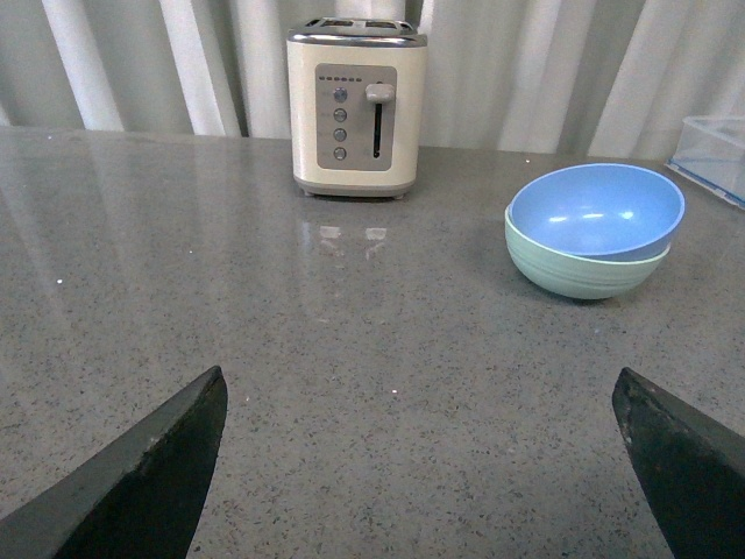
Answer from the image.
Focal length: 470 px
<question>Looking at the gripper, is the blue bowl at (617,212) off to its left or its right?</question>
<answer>Right</answer>
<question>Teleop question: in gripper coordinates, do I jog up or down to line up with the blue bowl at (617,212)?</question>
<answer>Down</answer>
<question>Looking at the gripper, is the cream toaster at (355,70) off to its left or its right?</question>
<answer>Left</answer>
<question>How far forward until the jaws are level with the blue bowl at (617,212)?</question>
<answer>32.8 centimetres</answer>
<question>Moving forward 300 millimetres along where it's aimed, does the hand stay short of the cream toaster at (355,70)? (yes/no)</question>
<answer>Yes</answer>
